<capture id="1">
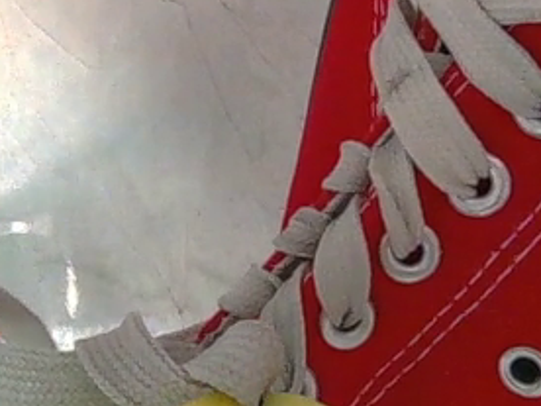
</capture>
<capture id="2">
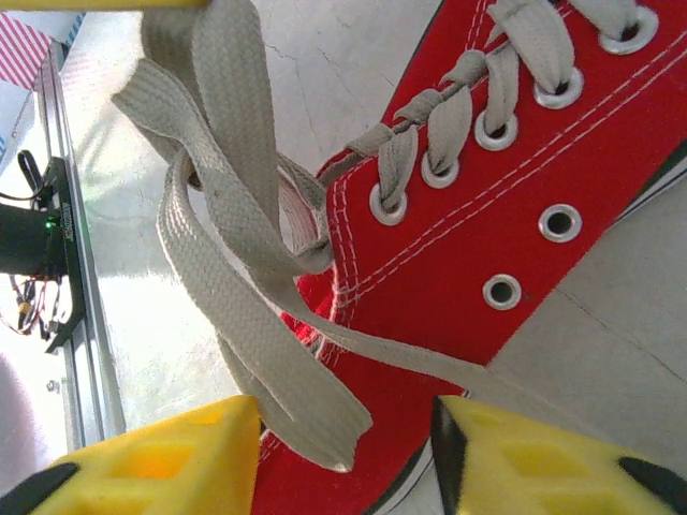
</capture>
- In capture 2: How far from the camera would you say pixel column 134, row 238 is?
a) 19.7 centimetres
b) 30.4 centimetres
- b)
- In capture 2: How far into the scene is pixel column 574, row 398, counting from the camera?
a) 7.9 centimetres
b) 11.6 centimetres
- b)
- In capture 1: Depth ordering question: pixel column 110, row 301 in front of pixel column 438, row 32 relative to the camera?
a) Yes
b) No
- b)
